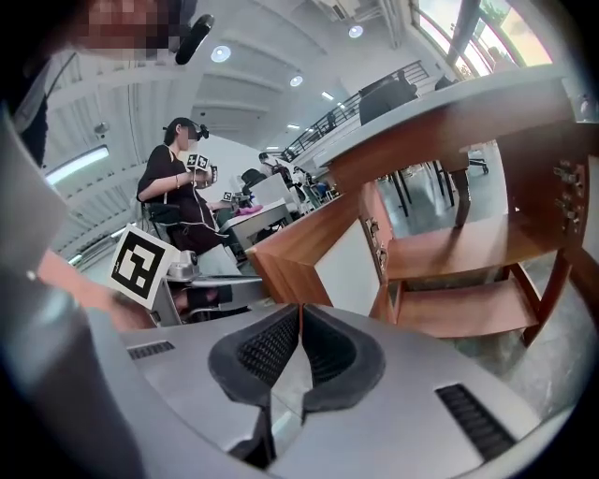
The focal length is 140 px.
> How much distance lies between the point at (392, 150) and the point at (208, 151), point to point, in mm? Just the number.
4304
> Camera-to-point at (272, 212) range, in mm? Just the number.
837
> Give me the range from the camera to the point at (290, 195). Give it in mm. Just the number.
1592
> Which one's further back, the point at (392, 150) or the point at (208, 151)?
point at (208, 151)
